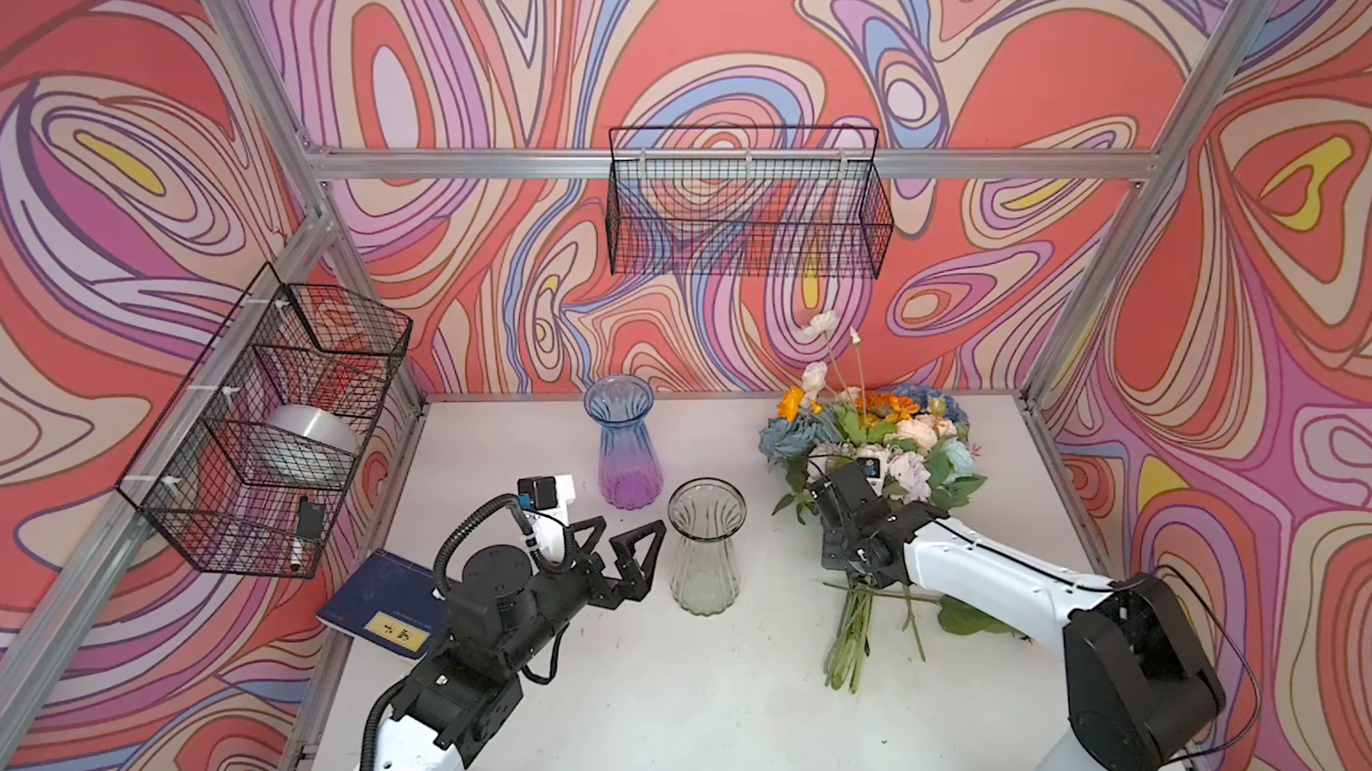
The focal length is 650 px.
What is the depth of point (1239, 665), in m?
0.804
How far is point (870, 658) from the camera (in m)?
0.910
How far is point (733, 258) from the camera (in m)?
1.085
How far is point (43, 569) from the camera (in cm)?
55.7
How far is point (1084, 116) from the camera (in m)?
0.915
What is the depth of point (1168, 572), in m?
0.933
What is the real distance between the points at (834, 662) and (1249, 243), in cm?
73.7
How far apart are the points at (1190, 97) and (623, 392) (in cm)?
86.5
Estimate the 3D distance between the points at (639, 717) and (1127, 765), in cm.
57.4
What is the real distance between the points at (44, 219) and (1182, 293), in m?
1.268
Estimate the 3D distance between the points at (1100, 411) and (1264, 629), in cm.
43.3
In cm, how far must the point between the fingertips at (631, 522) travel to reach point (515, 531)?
15.0
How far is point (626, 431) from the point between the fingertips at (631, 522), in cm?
23.6
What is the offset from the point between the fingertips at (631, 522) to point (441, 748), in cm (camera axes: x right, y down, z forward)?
-12.5, 15.2, -22.3
